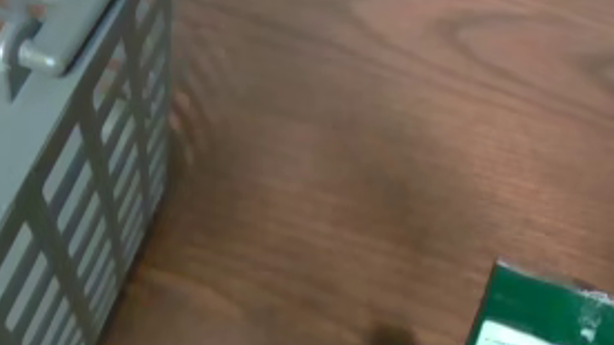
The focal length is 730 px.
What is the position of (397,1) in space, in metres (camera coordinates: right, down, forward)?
(0.069, -0.128, 0.558)

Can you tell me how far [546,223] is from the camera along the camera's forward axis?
0.473 m

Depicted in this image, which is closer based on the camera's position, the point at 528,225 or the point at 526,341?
the point at 526,341

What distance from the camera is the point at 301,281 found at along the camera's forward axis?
44.0 cm

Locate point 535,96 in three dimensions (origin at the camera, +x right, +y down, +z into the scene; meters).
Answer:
(0.165, -0.054, 0.524)

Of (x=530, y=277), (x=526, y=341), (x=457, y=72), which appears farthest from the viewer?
(x=457, y=72)

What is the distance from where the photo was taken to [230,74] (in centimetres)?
51.2

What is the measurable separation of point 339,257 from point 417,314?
6.0 centimetres

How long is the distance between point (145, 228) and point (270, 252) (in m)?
0.082

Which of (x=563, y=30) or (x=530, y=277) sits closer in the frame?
(x=530, y=277)

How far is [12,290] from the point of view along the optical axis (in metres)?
0.222

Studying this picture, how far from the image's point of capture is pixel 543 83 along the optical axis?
20.88 inches

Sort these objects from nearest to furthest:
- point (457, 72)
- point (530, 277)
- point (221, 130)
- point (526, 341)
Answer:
point (526, 341) < point (530, 277) < point (221, 130) < point (457, 72)

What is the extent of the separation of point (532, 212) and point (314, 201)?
0.146m

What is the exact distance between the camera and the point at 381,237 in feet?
1.506

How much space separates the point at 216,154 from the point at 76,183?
228 mm

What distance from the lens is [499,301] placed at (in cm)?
43.8

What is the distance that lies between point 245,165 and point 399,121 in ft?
0.365

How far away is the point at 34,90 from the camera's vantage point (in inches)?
7.82

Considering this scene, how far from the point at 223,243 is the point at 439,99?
18.6 cm

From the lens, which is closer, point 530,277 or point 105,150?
point 105,150

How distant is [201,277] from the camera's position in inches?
17.21

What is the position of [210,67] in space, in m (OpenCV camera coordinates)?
(-0.066, -0.071, 0.514)
